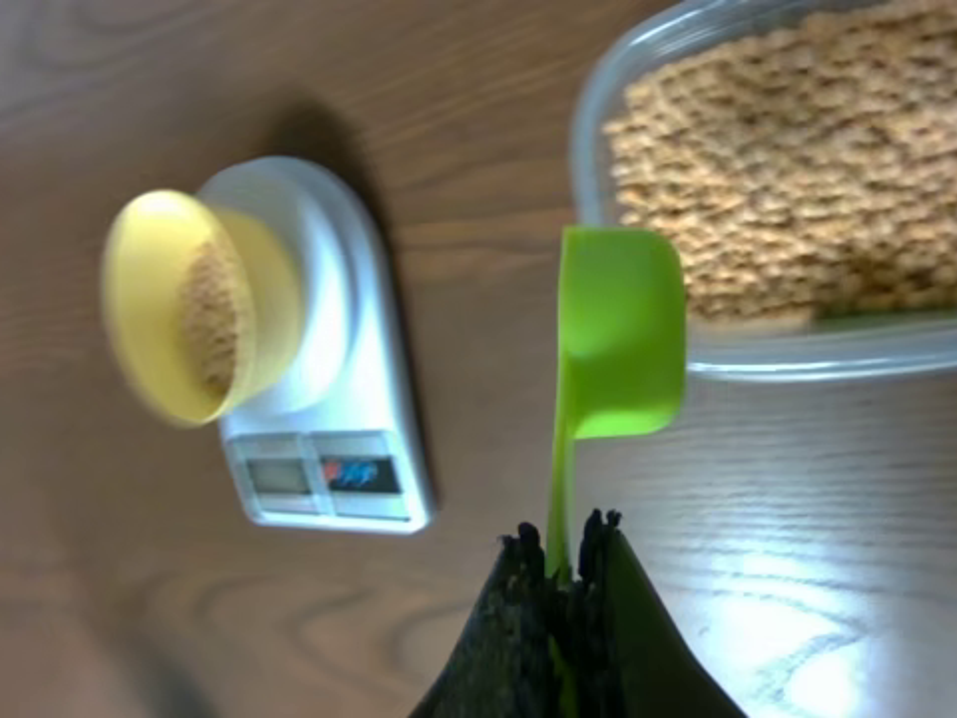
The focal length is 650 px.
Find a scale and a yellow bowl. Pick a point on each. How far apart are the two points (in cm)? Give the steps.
Scale: pixel (323, 451), depth: about 38.4 cm
Yellow bowl: pixel (164, 226), depth: about 34.9 cm
Gap in the image plane: about 14.8 cm
Depth gap = 38.4 - 34.9 = 3.5 cm
Total distance = sqrt(gap in the image plane^2 + depth gap^2) = sqrt(14.8^2 + 3.5^2) = 15.2 cm
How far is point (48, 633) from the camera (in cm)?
66.3
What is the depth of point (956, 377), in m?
0.238
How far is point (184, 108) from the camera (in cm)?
43.1
